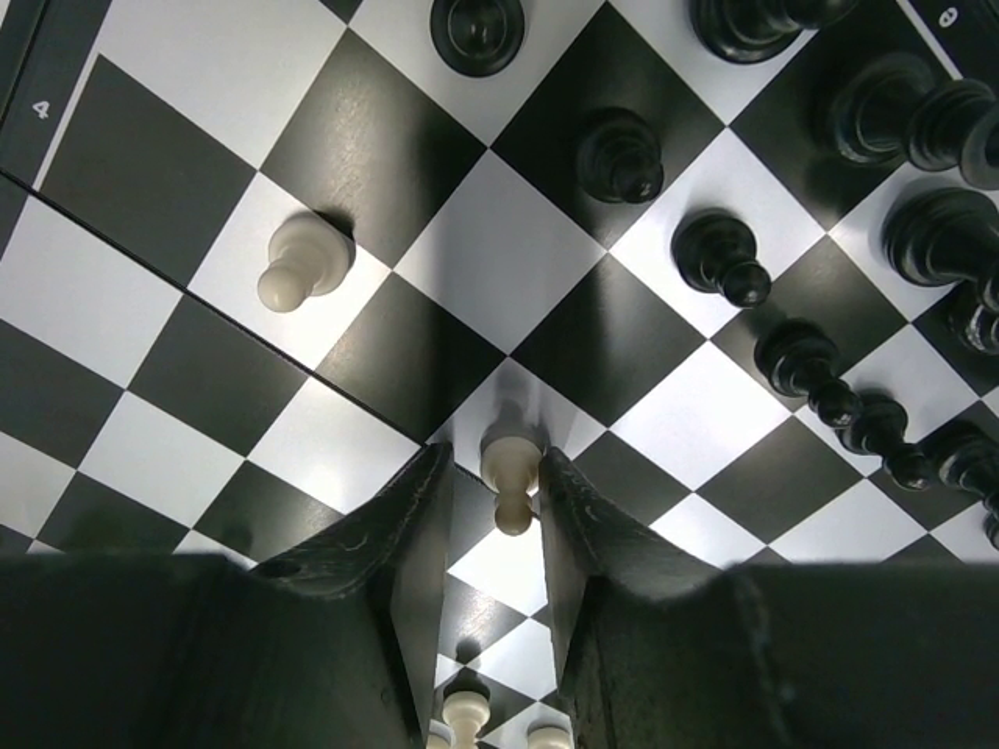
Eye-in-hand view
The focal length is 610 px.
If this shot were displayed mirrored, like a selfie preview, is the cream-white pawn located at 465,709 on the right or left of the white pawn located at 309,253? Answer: left
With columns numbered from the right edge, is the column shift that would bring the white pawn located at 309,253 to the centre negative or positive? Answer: negative
